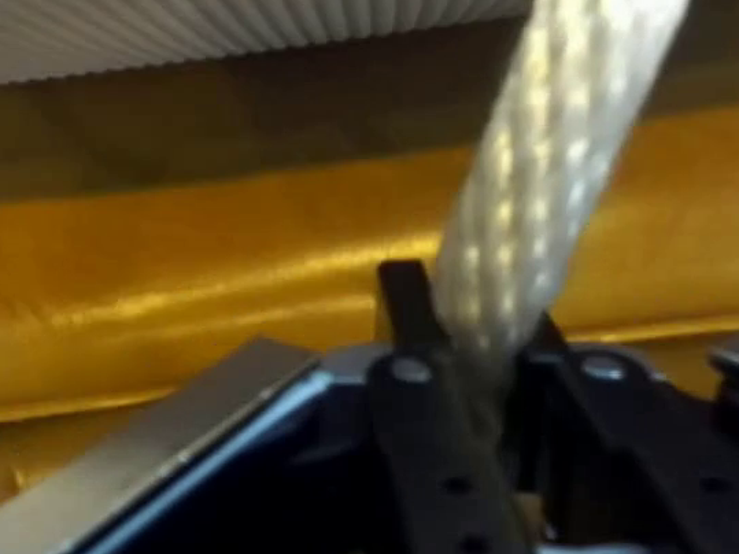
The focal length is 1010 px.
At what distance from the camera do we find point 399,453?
0.11 m

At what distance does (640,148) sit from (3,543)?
239 millimetres

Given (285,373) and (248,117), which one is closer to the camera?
(285,373)

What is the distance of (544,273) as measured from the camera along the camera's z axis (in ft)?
0.47

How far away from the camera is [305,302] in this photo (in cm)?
29.8

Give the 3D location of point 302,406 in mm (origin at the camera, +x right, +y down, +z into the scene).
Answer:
(-8, 16, 123)

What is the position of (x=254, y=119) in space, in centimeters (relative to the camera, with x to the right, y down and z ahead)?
(-3.5, -4.7, 29.9)

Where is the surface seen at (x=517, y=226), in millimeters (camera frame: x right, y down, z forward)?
(20, -7, 141)

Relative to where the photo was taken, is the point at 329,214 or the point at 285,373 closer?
the point at 285,373

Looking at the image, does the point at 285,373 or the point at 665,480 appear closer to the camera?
the point at 665,480

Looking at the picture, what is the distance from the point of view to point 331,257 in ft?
0.97

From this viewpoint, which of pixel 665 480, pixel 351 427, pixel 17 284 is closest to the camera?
pixel 665 480

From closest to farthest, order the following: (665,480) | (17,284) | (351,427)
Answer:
(665,480) → (351,427) → (17,284)

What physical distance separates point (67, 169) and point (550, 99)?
201 mm

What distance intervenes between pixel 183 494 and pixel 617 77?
76 mm

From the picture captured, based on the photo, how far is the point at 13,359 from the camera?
0.956ft

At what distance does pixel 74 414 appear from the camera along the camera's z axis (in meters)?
0.30

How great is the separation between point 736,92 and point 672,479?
222 mm

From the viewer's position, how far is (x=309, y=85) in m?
0.30

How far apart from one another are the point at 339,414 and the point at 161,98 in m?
0.20

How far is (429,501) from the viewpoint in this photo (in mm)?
97

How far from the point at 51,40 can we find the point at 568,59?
0.468 feet

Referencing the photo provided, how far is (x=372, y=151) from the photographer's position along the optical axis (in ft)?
0.98
